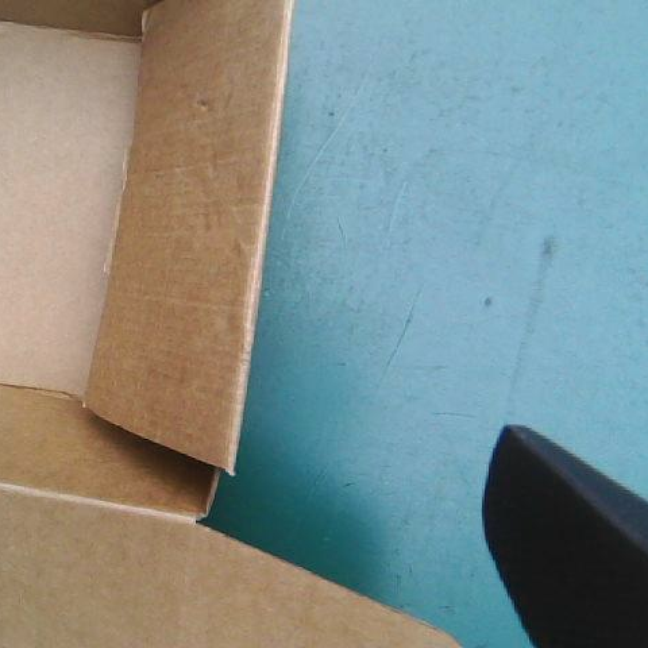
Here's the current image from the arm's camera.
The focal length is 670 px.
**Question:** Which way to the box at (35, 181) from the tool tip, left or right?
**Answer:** Left

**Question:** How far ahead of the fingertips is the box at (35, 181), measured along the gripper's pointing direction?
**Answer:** ~22.5 cm

